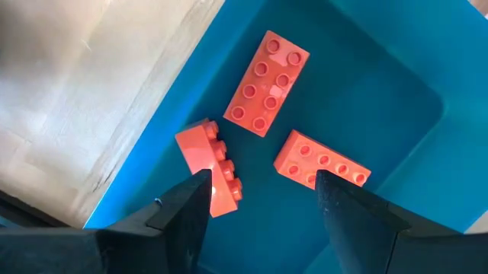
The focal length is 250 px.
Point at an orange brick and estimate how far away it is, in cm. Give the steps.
Position in the image: (280, 58)
Opposite edges: (243, 127), (288, 42)
Size in pixels = √((288 - 243)² + (127 - 42)²) = 96 px
Actual size ≈ 6.2 cm
Depth = focal length × actual size / size in pixels = 250 × 6.2 / 96 = 16.1 cm
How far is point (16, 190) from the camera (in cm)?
19.8
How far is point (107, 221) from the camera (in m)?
0.202
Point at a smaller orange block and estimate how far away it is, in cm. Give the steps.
Position in the image: (203, 149)
Opposite edges: (193, 126), (233, 210)
Size in pixels = √((233 - 193)² + (210 - 126)²) = 93 px
Actual size ≈ 6.5 cm
Depth = focal length × actual size / size in pixels = 250 × 6.5 / 93 = 17.5 cm
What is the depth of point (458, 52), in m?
0.148
